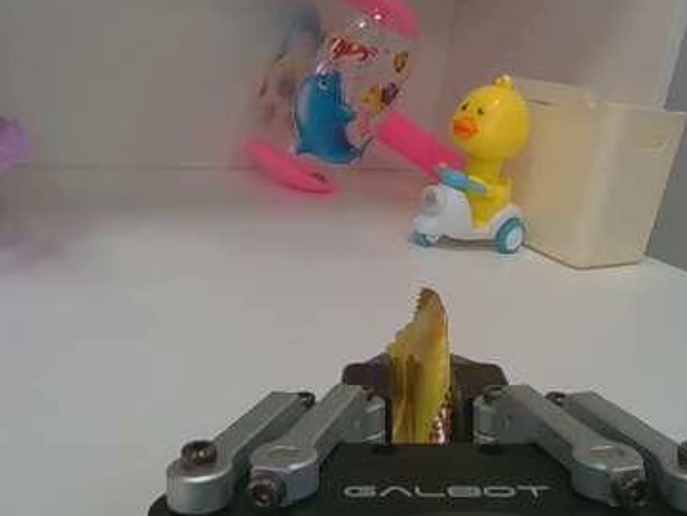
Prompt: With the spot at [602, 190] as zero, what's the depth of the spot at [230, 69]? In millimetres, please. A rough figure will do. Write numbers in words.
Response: one hundred five millimetres

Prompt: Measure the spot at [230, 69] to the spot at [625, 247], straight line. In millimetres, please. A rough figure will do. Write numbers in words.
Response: three hundred sixty-six millimetres

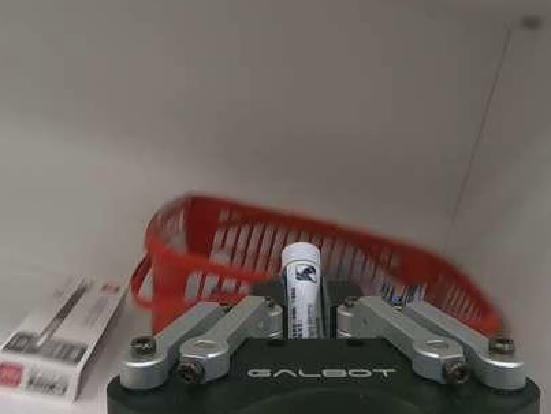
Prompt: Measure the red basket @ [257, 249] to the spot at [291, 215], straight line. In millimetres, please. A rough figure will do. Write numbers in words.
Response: forty-five millimetres

